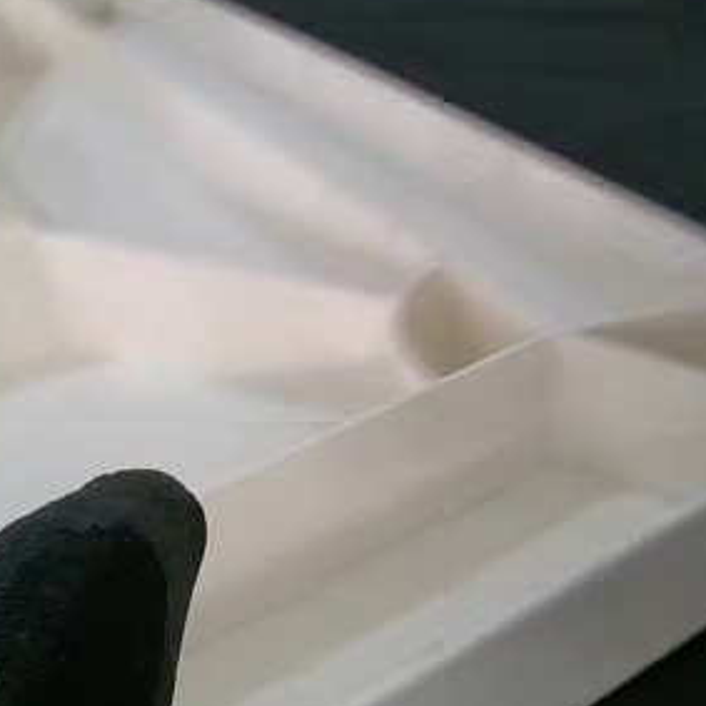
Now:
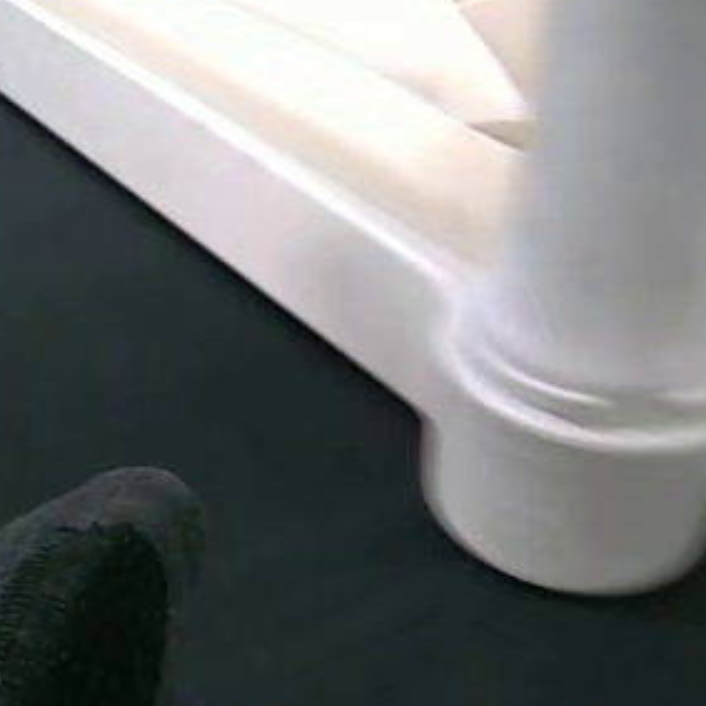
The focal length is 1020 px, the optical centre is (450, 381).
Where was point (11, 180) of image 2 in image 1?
out of view
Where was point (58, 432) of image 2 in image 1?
out of view
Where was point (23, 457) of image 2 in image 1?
out of view
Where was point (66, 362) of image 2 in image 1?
out of view
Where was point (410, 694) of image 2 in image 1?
out of view
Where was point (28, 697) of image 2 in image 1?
on the gripper
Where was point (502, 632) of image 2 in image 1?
out of view
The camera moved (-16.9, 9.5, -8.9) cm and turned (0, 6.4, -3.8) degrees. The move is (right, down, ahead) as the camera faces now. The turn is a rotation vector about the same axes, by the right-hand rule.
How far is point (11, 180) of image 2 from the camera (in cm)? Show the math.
Match in image 1: out of view, so can't triangulate
Estimated depth ≈ 27.2 cm
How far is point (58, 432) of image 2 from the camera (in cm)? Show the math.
Match in image 1: out of view, so can't triangulate
Estimated depth ≈ 19.5 cm
